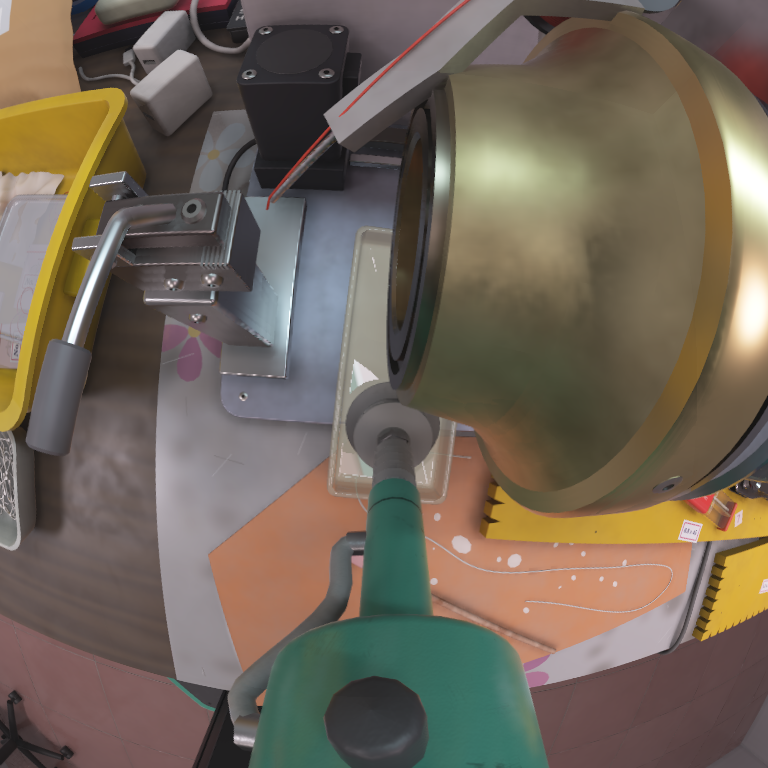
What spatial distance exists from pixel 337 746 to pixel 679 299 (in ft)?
0.208

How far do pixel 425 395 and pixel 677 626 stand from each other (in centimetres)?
34.0

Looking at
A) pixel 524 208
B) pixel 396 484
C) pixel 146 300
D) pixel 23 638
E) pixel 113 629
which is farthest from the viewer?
pixel 23 638

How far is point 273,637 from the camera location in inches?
7.62

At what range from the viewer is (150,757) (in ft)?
2.704

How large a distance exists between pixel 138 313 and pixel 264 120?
128mm

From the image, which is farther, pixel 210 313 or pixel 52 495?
pixel 52 495

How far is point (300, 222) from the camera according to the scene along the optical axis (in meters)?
0.189

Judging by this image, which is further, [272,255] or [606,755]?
[606,755]

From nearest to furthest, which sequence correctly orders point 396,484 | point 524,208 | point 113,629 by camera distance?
1. point 524,208
2. point 396,484
3. point 113,629

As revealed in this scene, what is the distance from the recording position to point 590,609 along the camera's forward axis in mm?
211

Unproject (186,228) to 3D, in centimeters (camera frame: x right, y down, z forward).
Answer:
(-4.0, -3.1, 6.9)

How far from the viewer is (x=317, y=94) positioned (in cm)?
12.7

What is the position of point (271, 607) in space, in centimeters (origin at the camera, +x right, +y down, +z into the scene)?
(-6.3, 12.6, 19.4)

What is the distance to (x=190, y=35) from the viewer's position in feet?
0.641

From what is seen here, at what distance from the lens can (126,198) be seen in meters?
0.068

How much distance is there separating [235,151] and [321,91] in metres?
0.108

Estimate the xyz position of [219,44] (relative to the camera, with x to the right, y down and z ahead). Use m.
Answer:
(-0.125, -0.258, 0.207)

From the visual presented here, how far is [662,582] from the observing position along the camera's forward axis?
0.217 m

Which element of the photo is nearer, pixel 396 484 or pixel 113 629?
pixel 396 484

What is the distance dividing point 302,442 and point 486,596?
139 millimetres

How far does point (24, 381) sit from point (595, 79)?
0.208 meters

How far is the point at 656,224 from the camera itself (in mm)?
37
